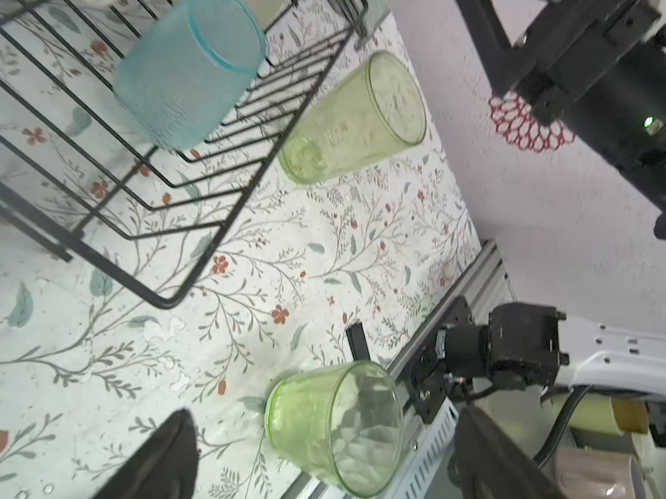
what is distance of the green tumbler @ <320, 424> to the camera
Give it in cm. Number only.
25.2
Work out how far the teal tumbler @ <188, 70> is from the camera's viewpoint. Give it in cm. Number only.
22.4
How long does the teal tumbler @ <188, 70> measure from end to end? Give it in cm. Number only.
10.8
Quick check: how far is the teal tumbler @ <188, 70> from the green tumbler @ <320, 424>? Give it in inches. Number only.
9.1
